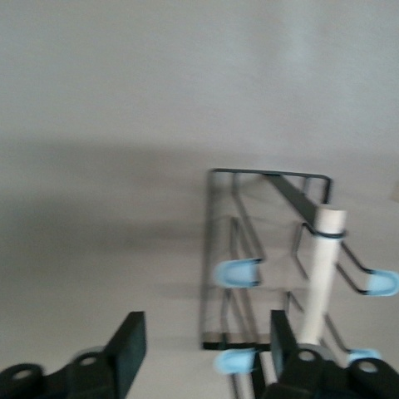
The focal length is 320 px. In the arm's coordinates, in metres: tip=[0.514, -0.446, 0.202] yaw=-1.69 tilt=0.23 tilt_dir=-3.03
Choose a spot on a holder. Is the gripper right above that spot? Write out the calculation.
Holder: pixel (224, 249)
Spot straight below the gripper: (208, 203)
Error right in the image ~ 0.016 m
Error up in the image ~ -0.058 m
Image right, in the arm's axes = (cos(yaw), sin(yaw)) = (cos(-1.69), sin(-1.69)) = (-0.119, -0.993)
Image up, in the arm's axes = (-sin(yaw), cos(yaw)) = (0.993, -0.119)
Move = error right * image right + error up * image up = 0.016 * (-0.119, -0.993) + (-0.058) * (0.993, -0.119) = (-0.059, -0.009) m
Target = tip + move = (0.514, -0.446) + (-0.059, -0.009) = (0.455, -0.455) m
Length of the move = sqrt((-0.059)**2 + (-0.009)**2) = 0.060 m
Lined up (within 0.02 m)? 0.060 >= 0.02, so no
